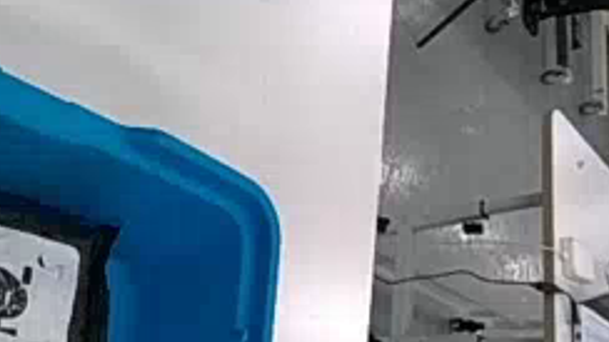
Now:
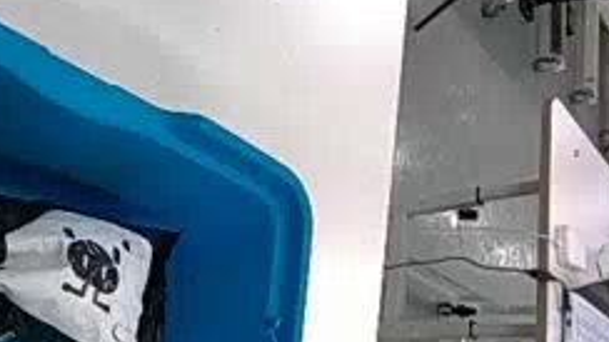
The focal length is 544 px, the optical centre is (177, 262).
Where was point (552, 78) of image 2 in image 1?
[560, 90]
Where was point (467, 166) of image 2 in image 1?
[473, 179]
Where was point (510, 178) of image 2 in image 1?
[515, 190]
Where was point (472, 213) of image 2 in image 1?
[478, 226]
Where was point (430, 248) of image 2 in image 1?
[437, 262]
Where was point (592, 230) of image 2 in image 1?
[601, 242]
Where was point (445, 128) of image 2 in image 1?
[452, 143]
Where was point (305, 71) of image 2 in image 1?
[286, 86]
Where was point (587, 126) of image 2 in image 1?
[595, 137]
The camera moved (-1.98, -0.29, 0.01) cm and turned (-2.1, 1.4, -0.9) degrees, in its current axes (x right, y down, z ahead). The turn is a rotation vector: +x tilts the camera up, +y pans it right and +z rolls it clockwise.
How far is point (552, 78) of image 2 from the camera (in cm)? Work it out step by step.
Same point in image 1: (560, 90)
Lens distortion: small
Without the rotation = (560, 90) rotated by (2.1, -1.4, 0.9) degrees = (548, 77)
Disparity in x = 548 - 552 = -4 px, too small to triangulate
Depth by eye ≈ 298.1 cm
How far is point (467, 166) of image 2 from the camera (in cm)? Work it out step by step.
Same point in image 1: (473, 179)
Lens distortion: small
Without the rotation = (473, 179) rotated by (2.1, -1.4, 0.9) degrees = (459, 164)
Disparity in x = 459 - 467 = -8 px, too small to triangulate
Depth by eye ≈ 228.6 cm
